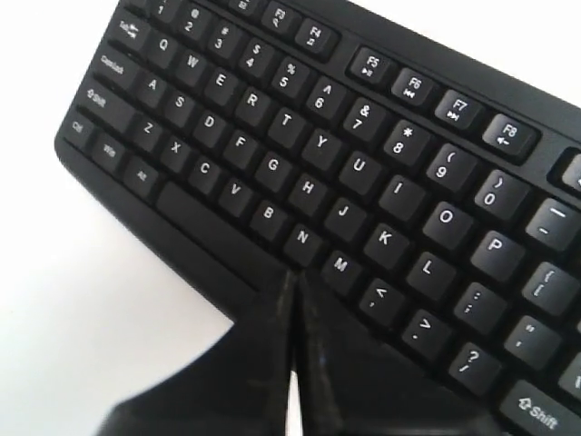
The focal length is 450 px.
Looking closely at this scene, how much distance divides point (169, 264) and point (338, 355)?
6.41 inches

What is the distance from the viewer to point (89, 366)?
0.247 metres

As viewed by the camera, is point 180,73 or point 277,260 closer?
point 277,260

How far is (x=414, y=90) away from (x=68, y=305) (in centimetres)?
21.7

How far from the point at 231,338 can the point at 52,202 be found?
22.5 cm

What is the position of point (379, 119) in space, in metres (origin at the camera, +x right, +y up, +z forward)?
(0.035, 0.032, 0.177)

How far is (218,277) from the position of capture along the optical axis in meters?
0.207

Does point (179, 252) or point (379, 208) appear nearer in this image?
point (379, 208)

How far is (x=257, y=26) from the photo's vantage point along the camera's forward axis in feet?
0.662

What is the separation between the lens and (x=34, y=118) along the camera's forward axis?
27.2 cm

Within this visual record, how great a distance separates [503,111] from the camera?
0.535 feet

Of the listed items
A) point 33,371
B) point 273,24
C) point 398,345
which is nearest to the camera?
point 398,345

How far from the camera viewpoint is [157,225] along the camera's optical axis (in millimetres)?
220

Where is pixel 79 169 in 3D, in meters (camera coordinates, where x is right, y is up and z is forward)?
(-0.113, 0.016, 0.242)

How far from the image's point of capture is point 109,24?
234 millimetres

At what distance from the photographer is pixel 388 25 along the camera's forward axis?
0.594 ft

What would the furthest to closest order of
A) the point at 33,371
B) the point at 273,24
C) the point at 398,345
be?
the point at 33,371, the point at 273,24, the point at 398,345

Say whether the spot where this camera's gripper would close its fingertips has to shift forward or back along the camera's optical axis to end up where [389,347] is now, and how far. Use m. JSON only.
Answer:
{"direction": "forward", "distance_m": 0.052}

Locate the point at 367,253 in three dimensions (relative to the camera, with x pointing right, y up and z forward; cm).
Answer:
(3.0, -2.1, 17.6)

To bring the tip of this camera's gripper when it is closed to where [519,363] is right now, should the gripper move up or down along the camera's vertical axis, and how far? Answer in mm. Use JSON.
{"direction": "down", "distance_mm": 23}

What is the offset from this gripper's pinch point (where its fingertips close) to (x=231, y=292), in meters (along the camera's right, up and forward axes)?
(-0.028, -0.009, 0.084)

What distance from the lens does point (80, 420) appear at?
24.6 cm

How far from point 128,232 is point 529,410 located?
0.199 meters

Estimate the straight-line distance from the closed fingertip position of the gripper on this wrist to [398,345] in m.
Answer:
0.069

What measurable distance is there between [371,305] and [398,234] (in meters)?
0.030

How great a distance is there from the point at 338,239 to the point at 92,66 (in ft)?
0.525

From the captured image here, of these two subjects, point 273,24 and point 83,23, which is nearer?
point 273,24
